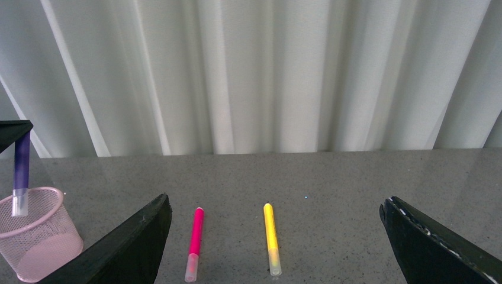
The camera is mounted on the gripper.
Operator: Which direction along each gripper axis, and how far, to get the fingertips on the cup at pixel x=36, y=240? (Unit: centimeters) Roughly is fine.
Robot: 23 cm to the left / 22 cm down / 22 cm forward.
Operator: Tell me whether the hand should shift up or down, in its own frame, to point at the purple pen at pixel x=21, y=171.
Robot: Down.
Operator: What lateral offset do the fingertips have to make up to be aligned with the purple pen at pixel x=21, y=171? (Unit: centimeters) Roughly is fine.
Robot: 22 cm to the left.
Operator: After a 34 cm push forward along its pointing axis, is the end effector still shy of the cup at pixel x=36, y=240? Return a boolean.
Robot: False
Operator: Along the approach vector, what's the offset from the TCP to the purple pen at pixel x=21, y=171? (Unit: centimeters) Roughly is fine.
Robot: 23 cm.
